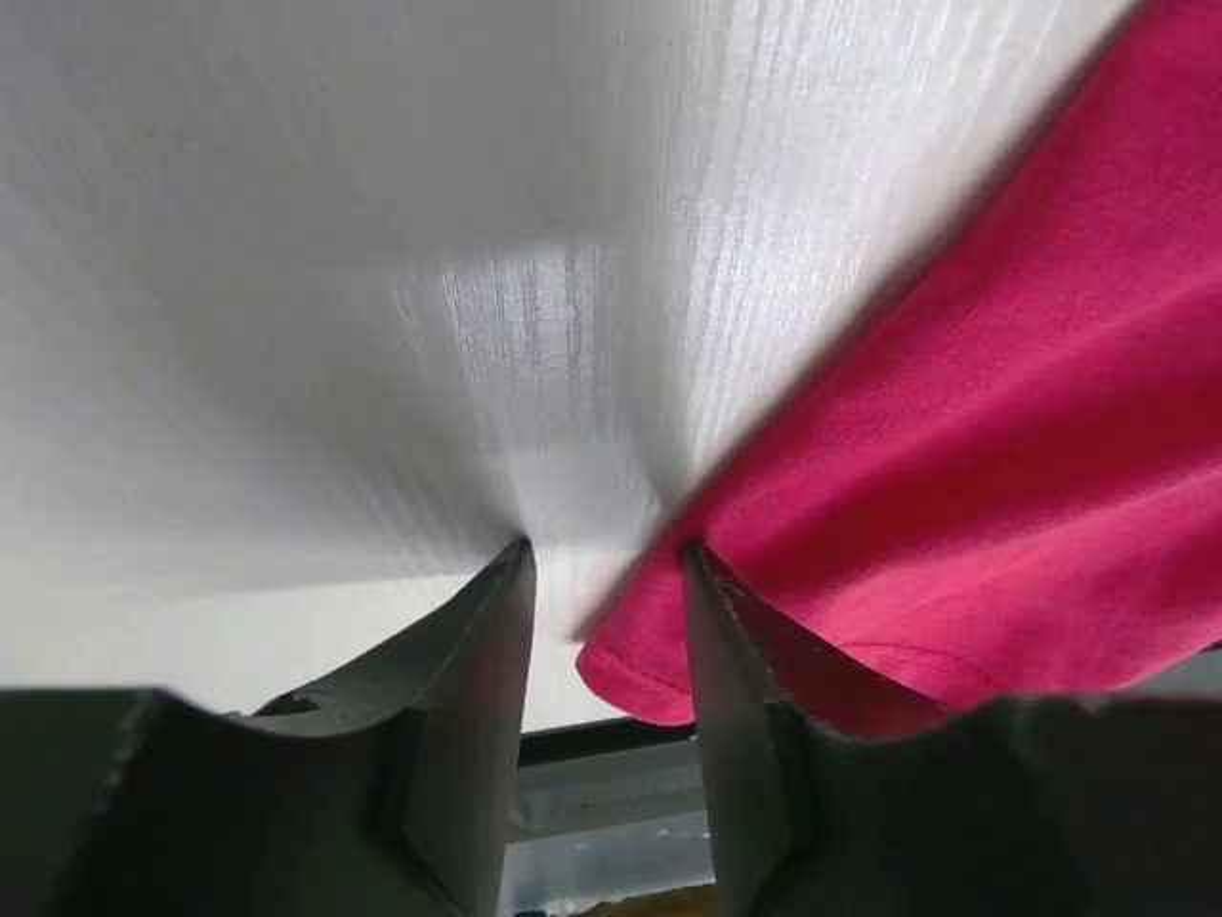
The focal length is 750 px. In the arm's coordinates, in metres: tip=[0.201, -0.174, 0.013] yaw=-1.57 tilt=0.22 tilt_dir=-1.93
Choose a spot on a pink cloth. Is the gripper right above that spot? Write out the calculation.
Pink cloth: at (982, 507)
Spot straight below the gripper: (607, 556)
Error right in the picture: about 0.063 m
Error up in the picture: about 0.024 m
Picture right, in the arm's axes = (cos(yaw), sin(yaw)) = (cos(-1.57), sin(-1.57)) = (0.001, -1.000)
Picture up, in the arm's axes = (-sin(yaw), cos(yaw)) = (1.000, 0.001)
Move = error right * picture right + error up * picture up = 0.063 * (0.001, -1.000) + 0.024 * (1.000, 0.001) = (0.024, -0.063) m
Target = tip + move = (0.201, -0.174) + (0.024, -0.063) = (0.225, -0.237) m
Length of the move = sqrt(0.024^2 + (-0.063)^2) = 0.067 m
Lined up (within 0.02 m)? 0.067 >= 0.02, so no
